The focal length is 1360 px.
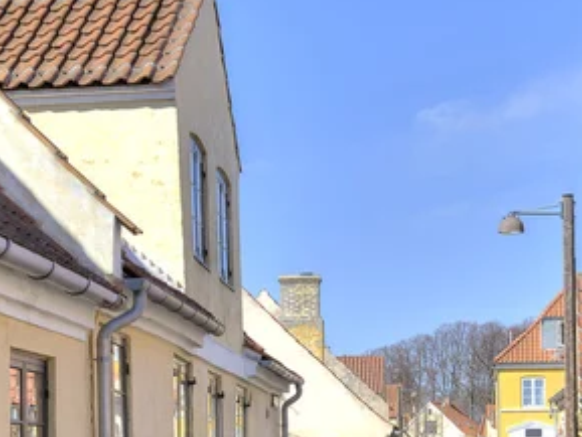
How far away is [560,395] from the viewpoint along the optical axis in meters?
36.7

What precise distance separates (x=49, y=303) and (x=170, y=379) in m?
4.12

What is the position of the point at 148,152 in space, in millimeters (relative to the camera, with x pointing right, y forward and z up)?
(-1351, 13040, 626)

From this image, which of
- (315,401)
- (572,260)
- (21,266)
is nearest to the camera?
(21,266)

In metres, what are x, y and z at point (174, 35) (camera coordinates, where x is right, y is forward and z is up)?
(-1.16, 13.78, 1.82)

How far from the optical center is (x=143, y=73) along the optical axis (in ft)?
42.4

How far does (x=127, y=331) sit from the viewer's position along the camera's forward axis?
1140 cm

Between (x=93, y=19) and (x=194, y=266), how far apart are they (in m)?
2.86

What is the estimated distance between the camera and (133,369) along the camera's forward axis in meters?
11.6

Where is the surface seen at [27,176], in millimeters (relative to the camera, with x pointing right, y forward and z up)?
(-2004, 10510, 318)

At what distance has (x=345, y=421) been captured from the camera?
1253 inches

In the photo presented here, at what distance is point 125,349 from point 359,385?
80.3 ft

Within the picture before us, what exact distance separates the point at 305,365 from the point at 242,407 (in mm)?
13336

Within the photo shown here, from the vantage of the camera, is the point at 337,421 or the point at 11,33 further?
the point at 337,421

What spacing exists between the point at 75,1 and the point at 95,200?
17.3 ft

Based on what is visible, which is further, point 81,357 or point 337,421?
point 337,421

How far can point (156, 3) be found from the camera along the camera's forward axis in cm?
1462

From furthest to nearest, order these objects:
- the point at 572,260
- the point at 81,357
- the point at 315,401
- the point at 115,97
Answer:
the point at 315,401, the point at 572,260, the point at 115,97, the point at 81,357

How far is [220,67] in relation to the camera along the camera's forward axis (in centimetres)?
1588

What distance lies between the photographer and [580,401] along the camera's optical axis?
2769 centimetres

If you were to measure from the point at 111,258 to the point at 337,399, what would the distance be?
2193cm

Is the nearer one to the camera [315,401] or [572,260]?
[572,260]

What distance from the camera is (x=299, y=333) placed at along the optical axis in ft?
119
